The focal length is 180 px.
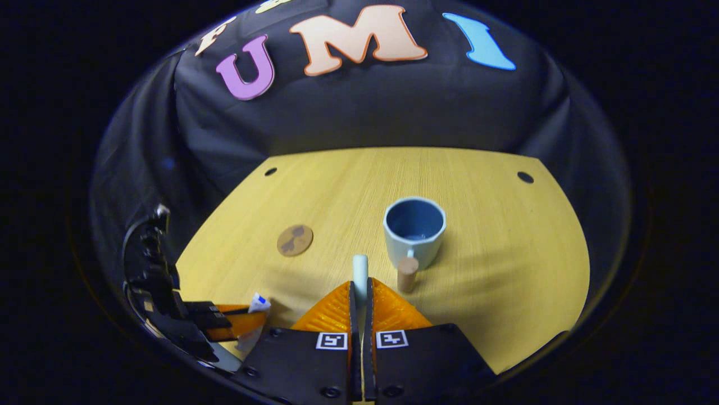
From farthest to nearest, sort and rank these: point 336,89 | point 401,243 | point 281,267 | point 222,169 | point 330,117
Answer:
point 222,169 > point 330,117 > point 336,89 > point 281,267 > point 401,243

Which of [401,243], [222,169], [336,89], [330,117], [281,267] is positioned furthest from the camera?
[222,169]

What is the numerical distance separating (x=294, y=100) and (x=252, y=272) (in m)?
0.570

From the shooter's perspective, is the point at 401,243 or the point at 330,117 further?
the point at 330,117

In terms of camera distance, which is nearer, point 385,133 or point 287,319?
point 287,319

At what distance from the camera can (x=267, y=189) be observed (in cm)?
52.0

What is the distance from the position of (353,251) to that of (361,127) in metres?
0.433

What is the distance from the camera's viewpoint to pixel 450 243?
0.268 meters

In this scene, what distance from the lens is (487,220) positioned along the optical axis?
28.0 cm

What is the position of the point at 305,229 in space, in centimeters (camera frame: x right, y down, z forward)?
(-11.3, 5.0, 35.4)

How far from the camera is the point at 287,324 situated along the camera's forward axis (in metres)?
0.206

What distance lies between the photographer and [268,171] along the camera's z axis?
2.064 feet

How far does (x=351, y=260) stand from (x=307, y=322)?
21.0 centimetres

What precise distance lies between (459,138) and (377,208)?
1.250 ft

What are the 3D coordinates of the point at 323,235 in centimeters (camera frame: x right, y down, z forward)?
(-7.0, 6.1, 33.7)

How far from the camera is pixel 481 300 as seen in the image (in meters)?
0.181

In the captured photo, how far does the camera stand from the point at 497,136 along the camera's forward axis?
0.404 metres

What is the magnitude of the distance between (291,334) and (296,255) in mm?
269

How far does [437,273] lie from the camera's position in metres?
0.235

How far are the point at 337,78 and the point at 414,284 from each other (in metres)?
0.590

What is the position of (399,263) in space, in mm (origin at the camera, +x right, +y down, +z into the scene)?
(39, 63, 168)

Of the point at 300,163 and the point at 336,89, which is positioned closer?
the point at 336,89
